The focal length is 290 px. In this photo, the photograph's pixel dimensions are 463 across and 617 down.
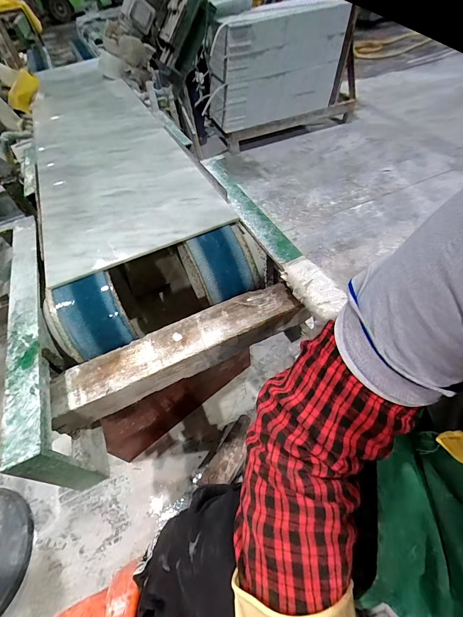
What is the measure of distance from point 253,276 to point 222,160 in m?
0.478

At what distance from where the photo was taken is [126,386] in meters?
0.578

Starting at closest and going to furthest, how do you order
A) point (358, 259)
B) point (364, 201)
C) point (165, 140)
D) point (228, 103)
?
1. point (165, 140)
2. point (358, 259)
3. point (364, 201)
4. point (228, 103)

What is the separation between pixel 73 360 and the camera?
638 millimetres

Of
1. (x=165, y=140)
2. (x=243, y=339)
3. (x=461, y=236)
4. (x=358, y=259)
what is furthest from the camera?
(x=358, y=259)

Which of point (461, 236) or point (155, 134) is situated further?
point (155, 134)

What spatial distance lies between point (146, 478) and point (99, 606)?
0.587 meters

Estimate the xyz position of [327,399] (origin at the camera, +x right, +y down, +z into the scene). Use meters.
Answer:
(0.072, 0.068, 0.217)

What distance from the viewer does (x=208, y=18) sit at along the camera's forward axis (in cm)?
116.8

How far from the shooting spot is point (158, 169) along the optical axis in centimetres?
84.8

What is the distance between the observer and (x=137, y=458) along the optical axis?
1.071 meters

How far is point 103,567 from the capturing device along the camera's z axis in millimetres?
878

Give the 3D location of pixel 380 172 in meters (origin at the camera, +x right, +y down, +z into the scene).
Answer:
(1.041, -0.952, 2.033)

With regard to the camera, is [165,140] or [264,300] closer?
[264,300]

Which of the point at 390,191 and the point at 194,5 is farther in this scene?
the point at 390,191

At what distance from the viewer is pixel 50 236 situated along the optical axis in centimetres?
69.9

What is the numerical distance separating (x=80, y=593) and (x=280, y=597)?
1013 mm

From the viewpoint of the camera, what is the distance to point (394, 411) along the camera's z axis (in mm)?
204

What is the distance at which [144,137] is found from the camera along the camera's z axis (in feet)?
3.292

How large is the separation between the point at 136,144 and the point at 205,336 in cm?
75.2

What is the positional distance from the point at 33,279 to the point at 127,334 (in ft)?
0.843

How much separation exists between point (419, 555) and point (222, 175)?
0.915m

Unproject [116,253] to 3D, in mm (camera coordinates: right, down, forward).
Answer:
(-255, -122, 644)
